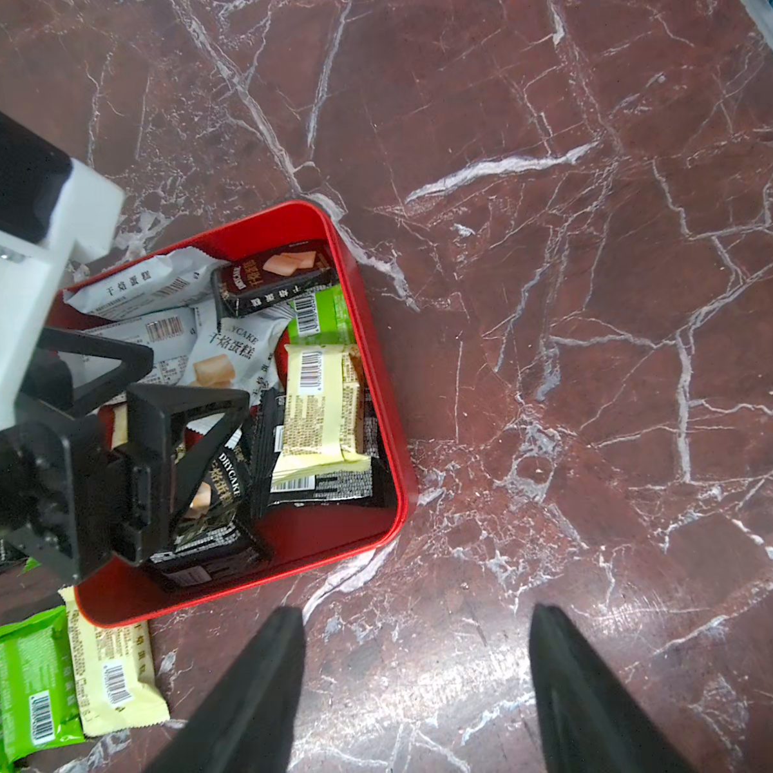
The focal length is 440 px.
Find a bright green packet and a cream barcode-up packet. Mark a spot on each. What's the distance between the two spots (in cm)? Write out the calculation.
Bright green packet: at (40, 715), depth ~ 27.3 cm
Cream barcode-up packet: at (122, 701), depth ~ 27.0 cm
Difference across the image ~ 5.4 cm
Depth difference = 27.3 - 27.0 = 0.3 cm
Straight-line distance = sqrt(difference across the image**2 + depth difference**2) = sqrt(5.4**2 + 0.3**2) = 5.4 cm
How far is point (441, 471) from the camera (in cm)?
27.4
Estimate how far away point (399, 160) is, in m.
0.307
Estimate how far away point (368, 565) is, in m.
0.272
